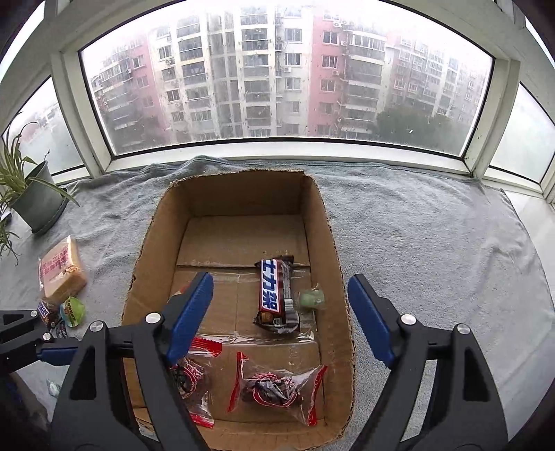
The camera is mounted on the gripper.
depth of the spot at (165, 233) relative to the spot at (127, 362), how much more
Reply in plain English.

The spot at (165, 233) sits 100 millimeters further back.

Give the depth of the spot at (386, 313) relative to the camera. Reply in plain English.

It's roughly 74 millimeters from the lens.

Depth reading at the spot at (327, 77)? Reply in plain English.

Its depth is about 281 millimeters.

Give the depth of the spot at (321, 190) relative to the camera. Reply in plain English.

It's 305 millimeters away.

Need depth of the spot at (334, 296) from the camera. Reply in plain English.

It's 153 millimeters away.

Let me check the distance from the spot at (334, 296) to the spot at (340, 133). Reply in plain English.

Just about 303 millimeters.

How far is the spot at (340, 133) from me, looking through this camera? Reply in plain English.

Maybe 355 millimeters.

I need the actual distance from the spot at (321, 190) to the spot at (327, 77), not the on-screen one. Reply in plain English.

approx 186 millimeters

